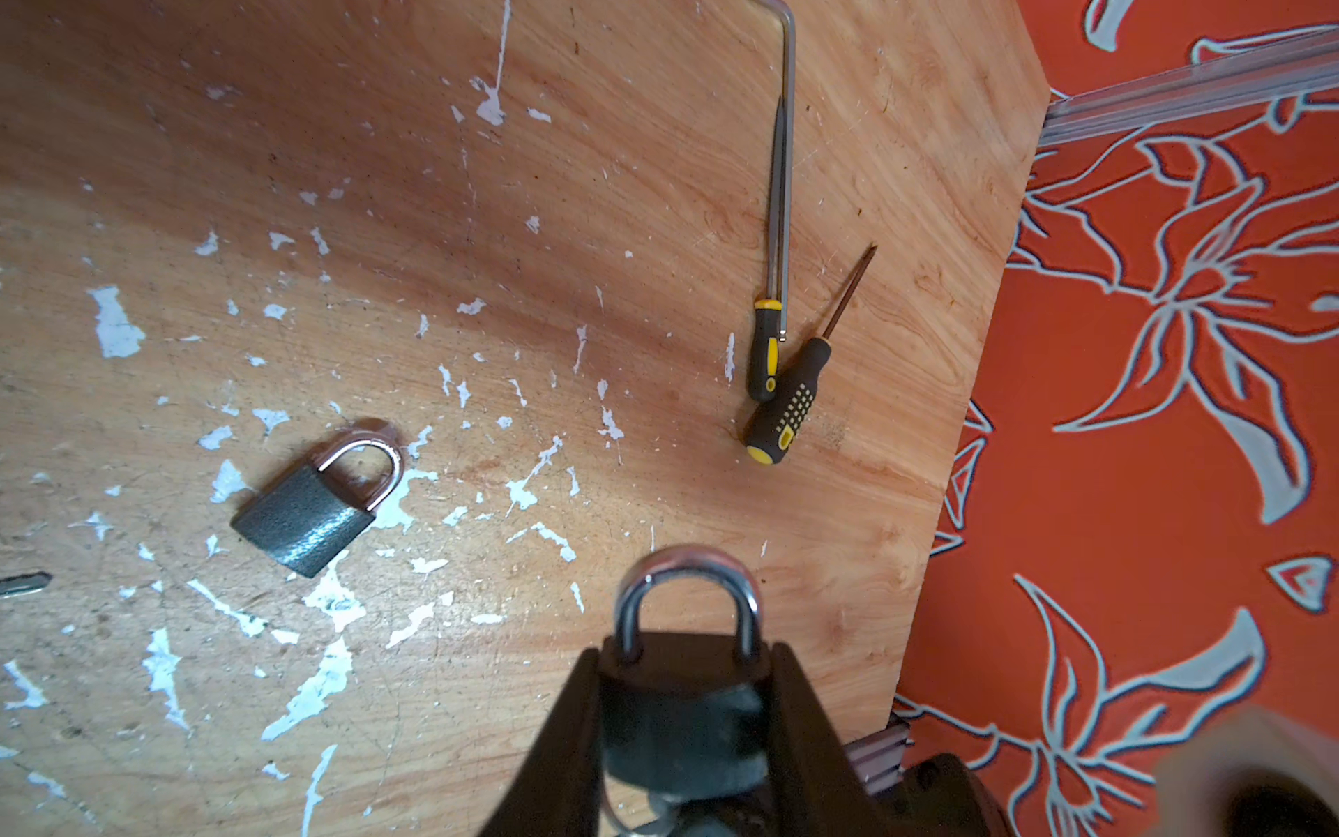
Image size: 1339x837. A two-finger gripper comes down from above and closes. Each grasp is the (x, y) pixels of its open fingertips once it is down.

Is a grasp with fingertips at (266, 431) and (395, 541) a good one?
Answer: Yes

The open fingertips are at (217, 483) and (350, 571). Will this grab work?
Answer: Yes

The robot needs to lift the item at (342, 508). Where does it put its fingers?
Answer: [[273, 438], [390, 536]]

